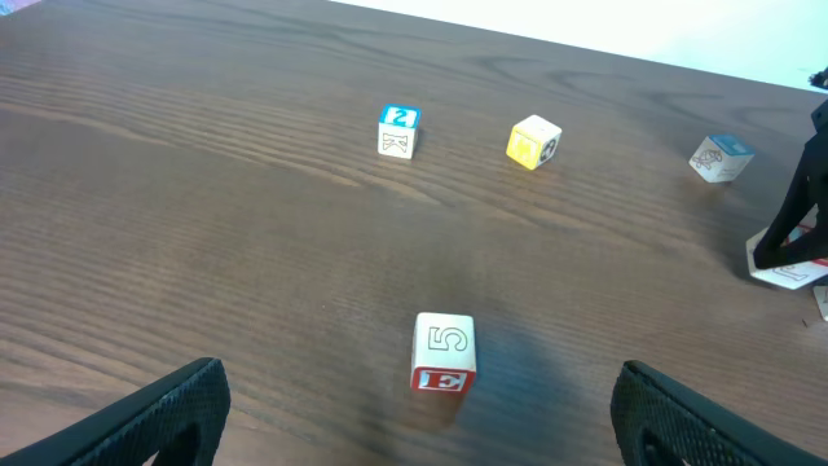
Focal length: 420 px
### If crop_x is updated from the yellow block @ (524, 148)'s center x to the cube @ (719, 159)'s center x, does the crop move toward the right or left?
right

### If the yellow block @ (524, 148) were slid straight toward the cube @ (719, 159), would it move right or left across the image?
right

